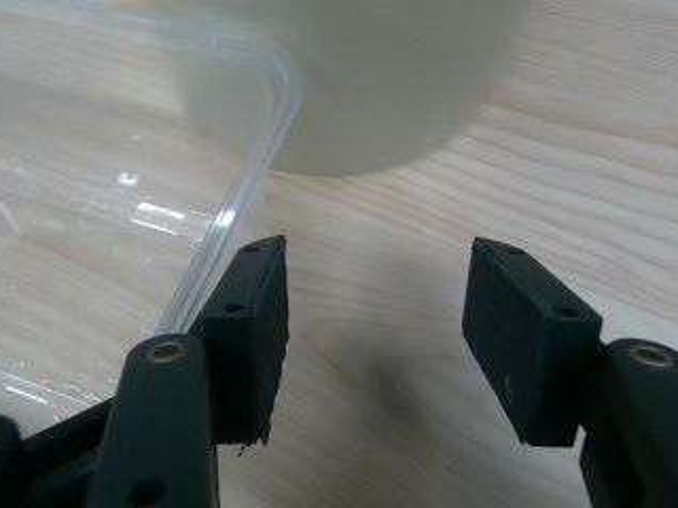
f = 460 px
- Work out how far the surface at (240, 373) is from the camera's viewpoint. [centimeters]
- 6.9 cm
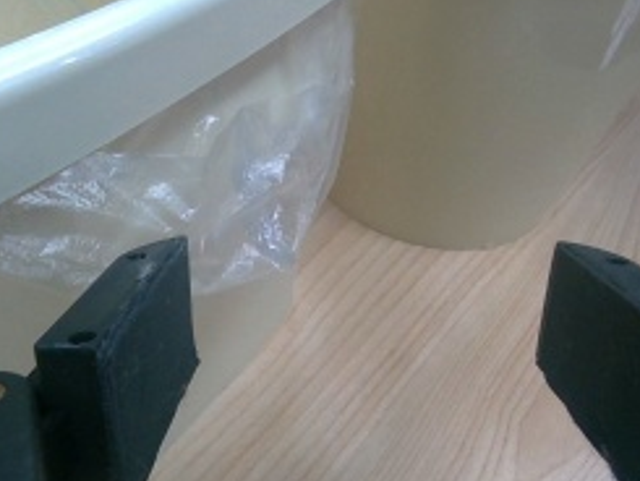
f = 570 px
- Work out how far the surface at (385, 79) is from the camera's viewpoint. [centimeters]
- 20.8 cm
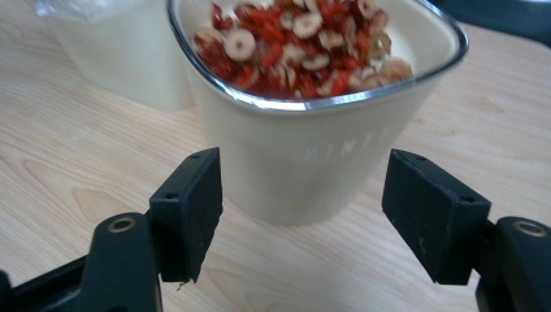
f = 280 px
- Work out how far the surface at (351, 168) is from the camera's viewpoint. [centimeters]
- 16.5 cm
